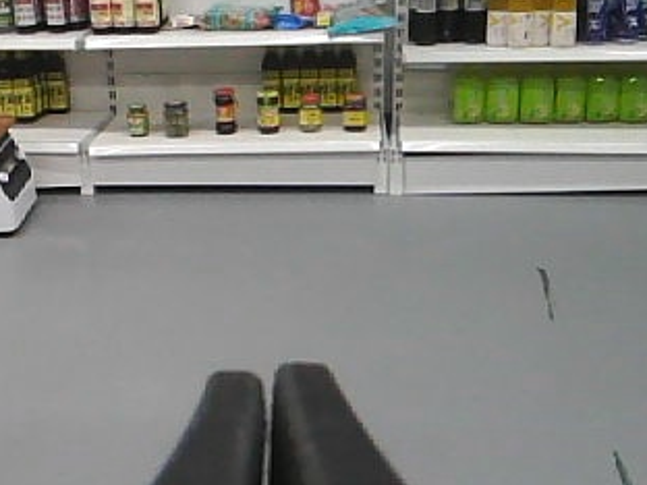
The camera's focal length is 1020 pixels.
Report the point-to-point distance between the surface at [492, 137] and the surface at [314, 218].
Looks like 0.61m.
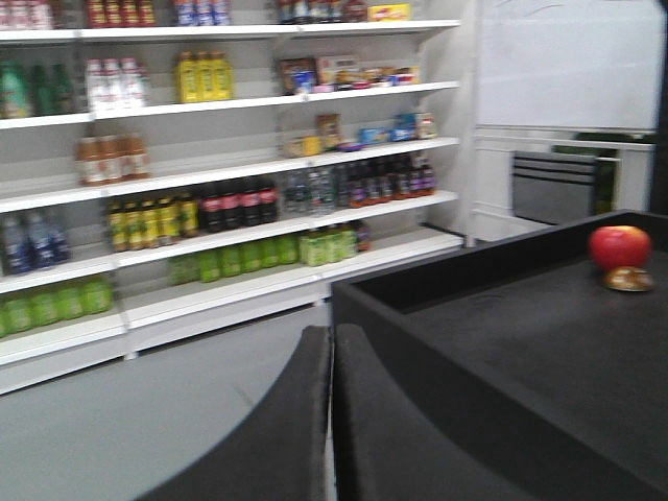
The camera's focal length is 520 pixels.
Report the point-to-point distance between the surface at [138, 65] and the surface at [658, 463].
Looks like 2.22m.
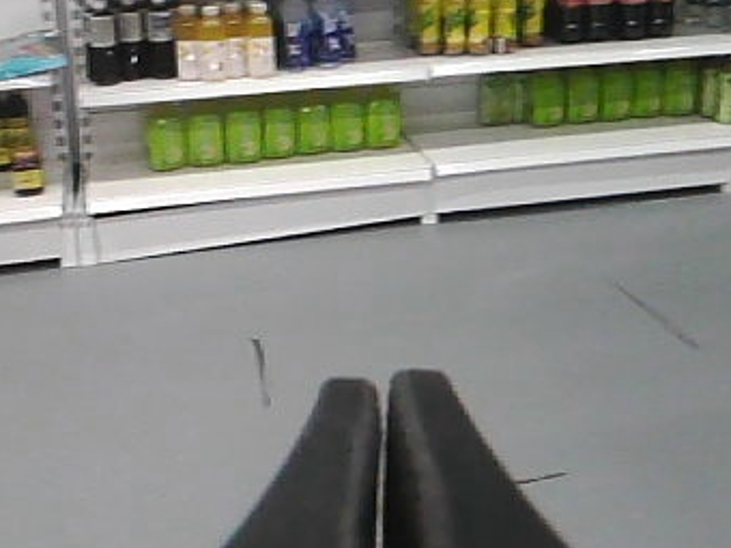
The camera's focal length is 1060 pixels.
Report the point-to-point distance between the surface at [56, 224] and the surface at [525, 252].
Looks like 1.14m.
